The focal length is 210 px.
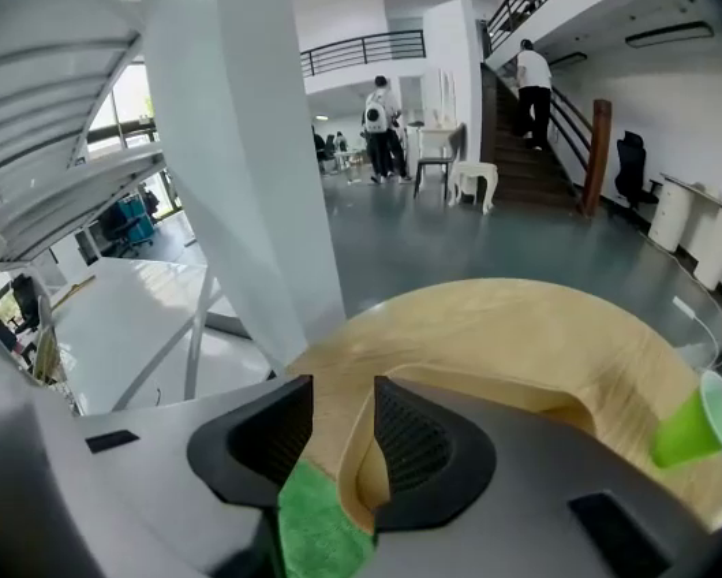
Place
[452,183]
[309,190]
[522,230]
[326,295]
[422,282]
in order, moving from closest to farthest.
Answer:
[309,190], [326,295], [422,282], [522,230], [452,183]

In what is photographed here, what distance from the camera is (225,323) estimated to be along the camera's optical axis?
943 millimetres

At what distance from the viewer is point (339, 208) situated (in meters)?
2.135

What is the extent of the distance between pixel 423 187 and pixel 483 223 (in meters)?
1.233

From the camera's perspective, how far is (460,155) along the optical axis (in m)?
1.789

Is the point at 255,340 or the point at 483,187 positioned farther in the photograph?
the point at 483,187

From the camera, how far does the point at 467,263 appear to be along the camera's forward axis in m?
1.179

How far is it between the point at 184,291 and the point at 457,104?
9.222 feet

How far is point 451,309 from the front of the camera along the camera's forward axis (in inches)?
10.27

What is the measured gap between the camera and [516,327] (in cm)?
23.0

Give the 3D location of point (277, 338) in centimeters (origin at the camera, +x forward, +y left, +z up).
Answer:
(53.7, 22.7, -13.7)

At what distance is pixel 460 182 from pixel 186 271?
226.9 centimetres

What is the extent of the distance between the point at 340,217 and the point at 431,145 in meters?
1.463

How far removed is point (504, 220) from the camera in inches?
60.73

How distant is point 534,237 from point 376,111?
2502 mm

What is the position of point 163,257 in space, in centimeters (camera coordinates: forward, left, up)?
(178.9, 228.4, 32.5)

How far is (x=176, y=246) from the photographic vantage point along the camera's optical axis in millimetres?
1941

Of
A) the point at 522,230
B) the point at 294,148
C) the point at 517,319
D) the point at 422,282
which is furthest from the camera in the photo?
the point at 522,230

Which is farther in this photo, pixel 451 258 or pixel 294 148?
pixel 451 258

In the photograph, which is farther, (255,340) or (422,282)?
(422,282)

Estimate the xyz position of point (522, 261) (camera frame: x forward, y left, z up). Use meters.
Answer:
(1.109, -1.011, 0.155)

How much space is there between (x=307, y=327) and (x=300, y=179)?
1.119 feet

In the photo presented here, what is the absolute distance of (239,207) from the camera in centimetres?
29.9
